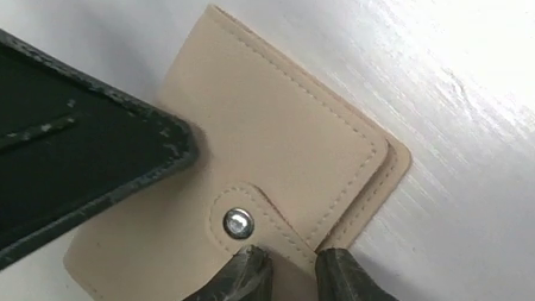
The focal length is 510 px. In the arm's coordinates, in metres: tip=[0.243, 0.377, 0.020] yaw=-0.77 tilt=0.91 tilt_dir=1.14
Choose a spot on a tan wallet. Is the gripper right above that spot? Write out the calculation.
Tan wallet: pixel (301, 163)
Spot straight below the gripper: (304, 257)
Offset right in the image: about 0.000 m
Offset up in the image: about 0.028 m
Image right, in the arm's axes = (cos(yaw), sin(yaw)) = (cos(-0.77), sin(-0.77)) = (0.718, -0.696)
Image up, in the arm's axes = (-sin(yaw), cos(yaw)) = (0.696, 0.718)
Move = offset right * image right + offset up * image up = 0.000 * (0.718, -0.696) + 0.028 * (0.696, 0.718) = (0.019, 0.020) m
Target = tip + move = (0.243, 0.377) + (0.019, 0.020) = (0.262, 0.397) m
Distance to move = sqrt(0.019^2 + 0.020^2) = 0.028 m
Lined up (within 0.02 m)? 0.028 >= 0.02, so no
